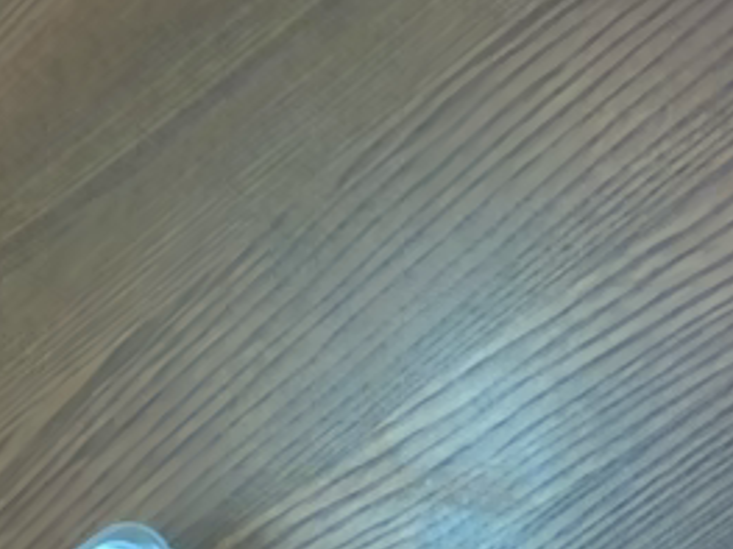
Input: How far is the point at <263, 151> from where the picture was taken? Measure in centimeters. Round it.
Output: 48
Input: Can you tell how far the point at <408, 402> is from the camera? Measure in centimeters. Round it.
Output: 43
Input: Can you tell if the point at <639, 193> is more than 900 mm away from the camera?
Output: No.
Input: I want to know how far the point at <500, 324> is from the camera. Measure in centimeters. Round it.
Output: 43
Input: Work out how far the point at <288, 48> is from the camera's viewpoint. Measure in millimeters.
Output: 499
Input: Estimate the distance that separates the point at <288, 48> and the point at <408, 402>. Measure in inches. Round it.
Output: 8
